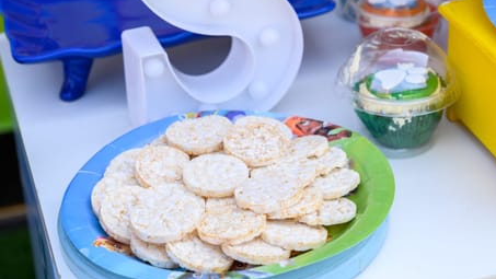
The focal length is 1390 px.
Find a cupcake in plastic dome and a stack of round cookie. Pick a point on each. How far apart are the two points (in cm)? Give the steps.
Cupcake in plastic dome: at (399, 89), depth ≈ 101.8 cm
Stack of round cookie: at (225, 194), depth ≈ 93.3 cm
Difference across the image ≈ 14.2 cm
Depth difference = 101.8 - 93.3 = 8.5 cm
Straight-line distance = √(difference across the image² + depth difference²) = √(14.2² + 8.5²) = 16.5 cm
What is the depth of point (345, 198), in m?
0.951
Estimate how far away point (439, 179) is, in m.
1.014
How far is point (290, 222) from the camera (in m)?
0.913
